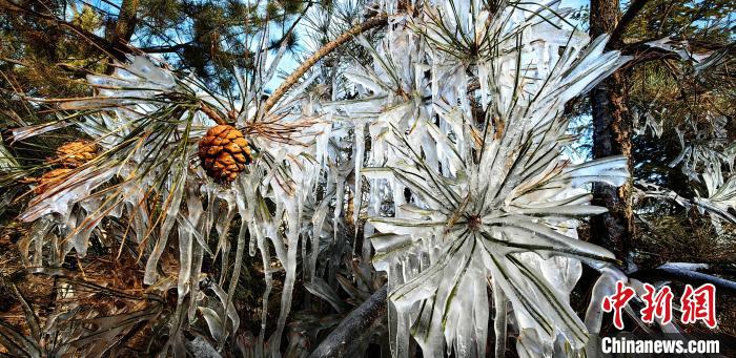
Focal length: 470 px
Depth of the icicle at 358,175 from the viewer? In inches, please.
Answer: 17.1 in
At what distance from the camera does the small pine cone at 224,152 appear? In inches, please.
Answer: 13.8 in
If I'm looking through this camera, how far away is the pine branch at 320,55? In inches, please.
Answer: 20.2 in
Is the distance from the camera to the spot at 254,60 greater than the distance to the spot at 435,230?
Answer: yes
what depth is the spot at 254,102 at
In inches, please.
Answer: 16.0 in
